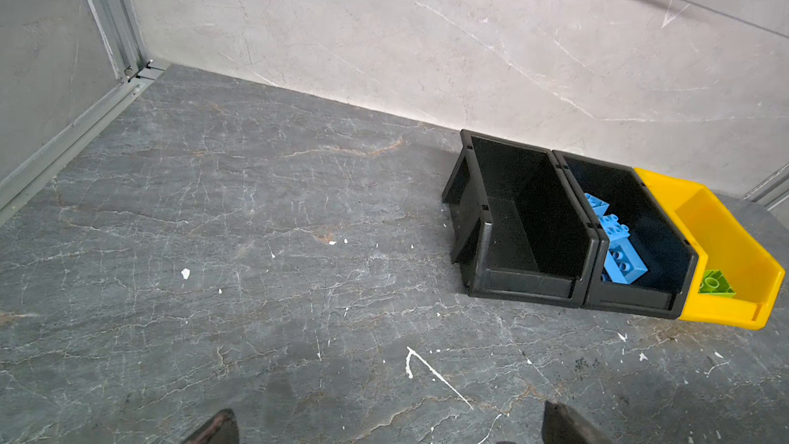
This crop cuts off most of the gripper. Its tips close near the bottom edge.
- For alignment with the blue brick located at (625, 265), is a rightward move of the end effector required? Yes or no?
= yes
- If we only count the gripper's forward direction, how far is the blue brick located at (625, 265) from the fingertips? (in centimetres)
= 25.7
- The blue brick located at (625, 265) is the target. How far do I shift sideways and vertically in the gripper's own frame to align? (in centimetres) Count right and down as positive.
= [27.2, 9.0]
